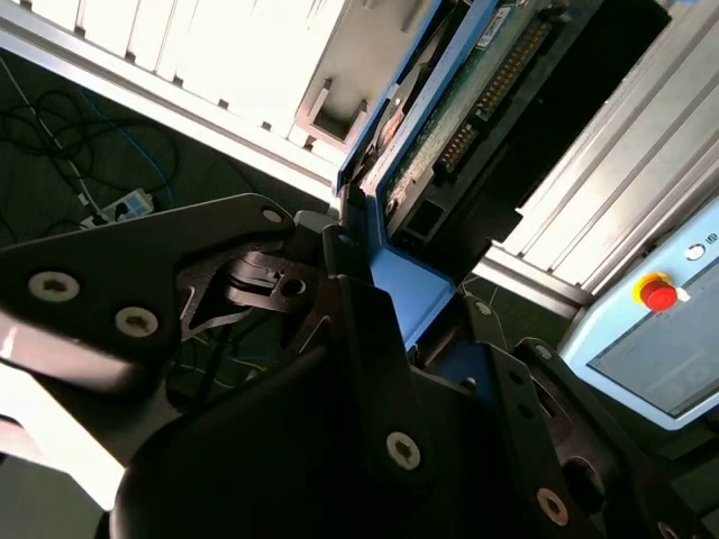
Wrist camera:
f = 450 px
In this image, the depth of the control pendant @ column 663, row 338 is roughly 47.0cm.
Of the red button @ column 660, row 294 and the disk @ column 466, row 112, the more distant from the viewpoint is the red button.
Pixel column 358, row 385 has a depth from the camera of 7.2cm.
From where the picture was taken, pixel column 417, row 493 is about 6.1cm away.
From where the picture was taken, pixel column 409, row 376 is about 8.0cm away.
